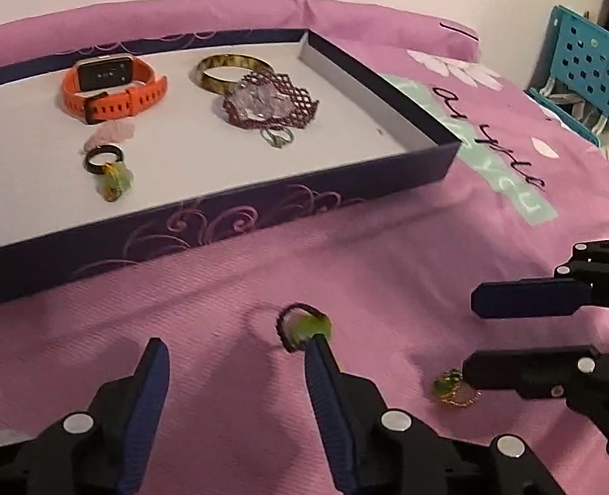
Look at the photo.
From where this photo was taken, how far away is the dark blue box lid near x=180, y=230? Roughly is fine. 16 centimeters
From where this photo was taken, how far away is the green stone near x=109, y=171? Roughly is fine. 17 centimeters
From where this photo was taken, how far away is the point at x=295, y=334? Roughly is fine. 15 centimeters
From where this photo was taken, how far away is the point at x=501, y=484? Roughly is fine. 6 centimeters
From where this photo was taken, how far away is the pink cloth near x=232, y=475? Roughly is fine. 11 centimeters
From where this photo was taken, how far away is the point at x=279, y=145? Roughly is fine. 23 centimeters
